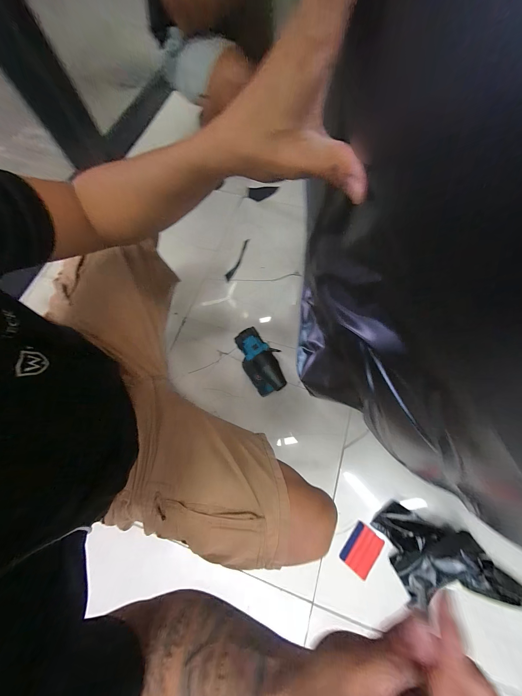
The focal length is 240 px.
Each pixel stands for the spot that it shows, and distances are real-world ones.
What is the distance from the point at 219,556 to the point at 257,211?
3.574 feet

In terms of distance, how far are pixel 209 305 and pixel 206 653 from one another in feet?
2.518

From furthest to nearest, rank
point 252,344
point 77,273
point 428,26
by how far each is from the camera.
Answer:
point 252,344 > point 77,273 > point 428,26

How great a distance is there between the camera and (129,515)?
1.212 feet

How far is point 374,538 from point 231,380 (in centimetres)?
54.9

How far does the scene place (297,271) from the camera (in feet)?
2.827

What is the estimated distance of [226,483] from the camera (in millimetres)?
372

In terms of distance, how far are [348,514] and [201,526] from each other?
46.4 centimetres

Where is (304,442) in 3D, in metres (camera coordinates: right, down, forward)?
(0.125, 0.270, 0.676)

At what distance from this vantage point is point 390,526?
1.919 ft

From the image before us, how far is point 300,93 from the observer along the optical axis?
13.0 cm

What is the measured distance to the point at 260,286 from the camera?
0.864 m

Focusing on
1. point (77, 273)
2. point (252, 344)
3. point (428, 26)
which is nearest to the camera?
point (428, 26)

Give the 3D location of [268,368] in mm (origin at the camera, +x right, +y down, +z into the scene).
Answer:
(15, 42, 498)

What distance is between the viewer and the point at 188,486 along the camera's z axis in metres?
0.363

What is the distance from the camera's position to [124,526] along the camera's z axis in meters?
0.390

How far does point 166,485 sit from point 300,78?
0.457 metres

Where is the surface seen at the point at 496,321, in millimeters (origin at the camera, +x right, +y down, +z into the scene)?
(447, -50, 448)

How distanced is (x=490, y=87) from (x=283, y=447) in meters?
0.717

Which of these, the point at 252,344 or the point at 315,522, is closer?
the point at 315,522

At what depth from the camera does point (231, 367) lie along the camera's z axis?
0.758 m

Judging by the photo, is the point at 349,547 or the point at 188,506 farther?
the point at 349,547

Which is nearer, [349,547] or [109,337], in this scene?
[109,337]
